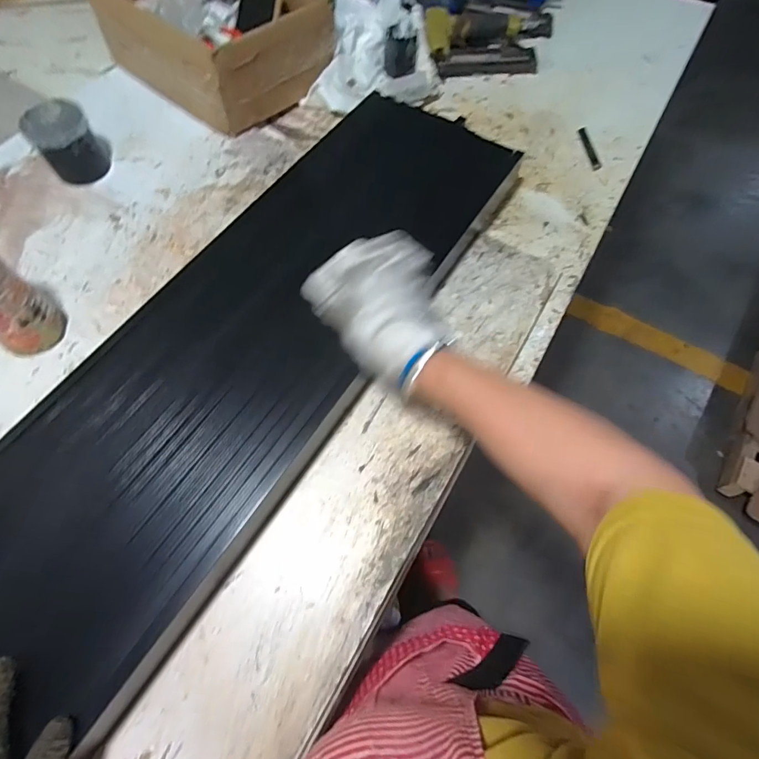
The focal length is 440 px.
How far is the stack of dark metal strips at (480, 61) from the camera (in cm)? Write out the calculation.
Edges: (435, 64), (536, 57)
Real size ≈ 17.9 cm
Apparent size = √((536 - 435)² + (64 - 57)²) = 101 px
Depth = focal length × real size / apparent size = 440 × 17.9 / 101 = 78.0 cm
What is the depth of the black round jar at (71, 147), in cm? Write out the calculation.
Edges: (36, 104), (101, 179)
Real size ≈ 14.0 cm
Apparent size = √((101 - 36)² + (179 - 104)²) = 99 px
Depth = focal length × real size / apparent size = 440 × 14.0 / 99 = 62.2 cm
